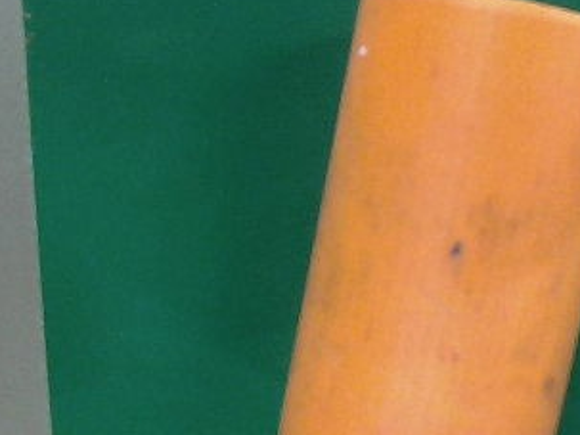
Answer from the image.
[request] Let me know how far beyond the spot at pixel (x=332, y=389) the spot at pixel (x=64, y=204) sits along the viewing direction. Give it in cm. Leave out the unit.
[reply] 3.3
[request] which of the spot at pixel (x=148, y=35) and the spot at pixel (x=538, y=127) does the camera see from farther away
[reply] spot at pixel (x=148, y=35)
[request] Estimate the distance between the camera and the spot at pixel (x=115, y=322). Give it in cm. Leave out the unit.
[reply] 17.2
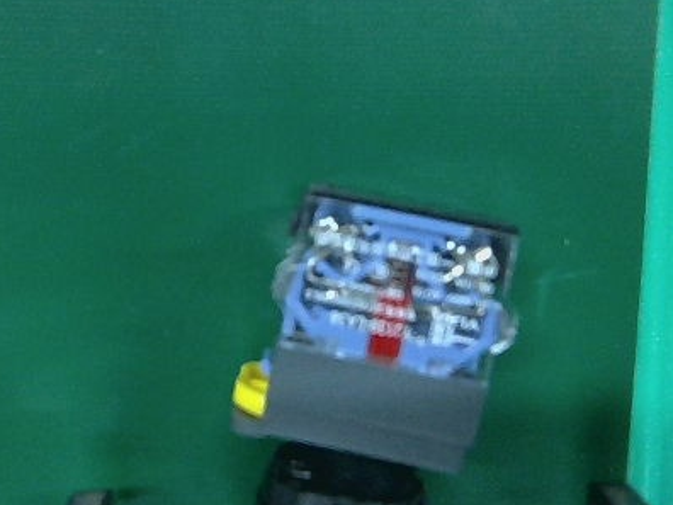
[request] which of the spot at pixel (x=135, y=364) and the spot at pixel (x=653, y=485) does the camera see from farther away
[reply] spot at pixel (x=653, y=485)
[request] Estimate the distance between the camera and the spot at pixel (x=337, y=48). Give it in cm. Leave out the unit.
[reply] 13.5
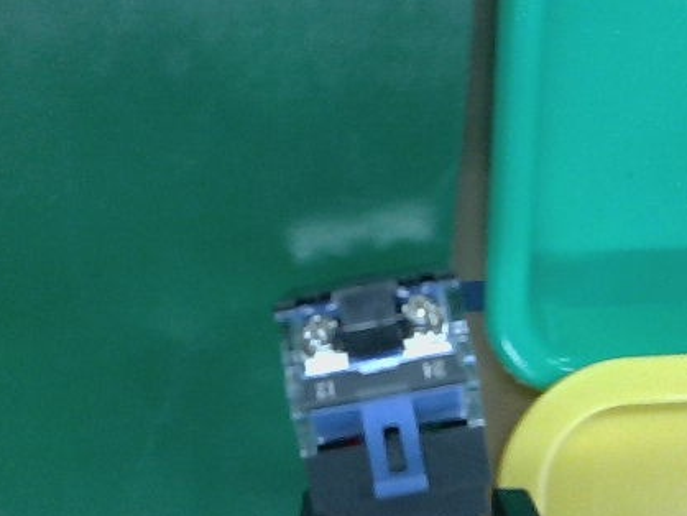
[request] which of the spot at pixel (x=107, y=25) and the spot at pixel (x=301, y=375) does the camera see from farther away
[reply] spot at pixel (x=107, y=25)
[request] Estimate the distance between the camera and the spot at pixel (x=69, y=2). Give it in cm. Leave out the unit.
[reply] 16.0
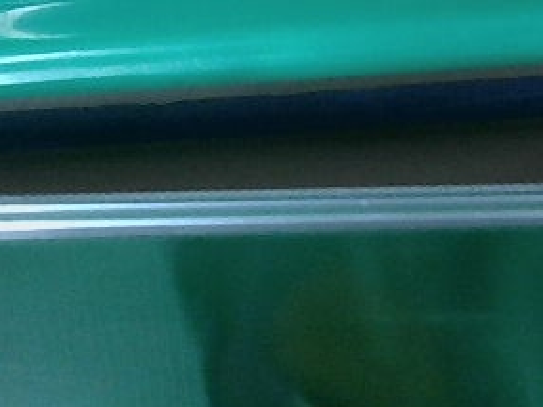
[request] which of the spot at pixel (x=465, y=364) and the spot at pixel (x=312, y=111) does the camera see from farther away
[reply] spot at pixel (x=312, y=111)
[request] Estimate the distance between the camera and the spot at pixel (x=469, y=192). Give it in cm. Leave out the unit.
[reply] 15.5
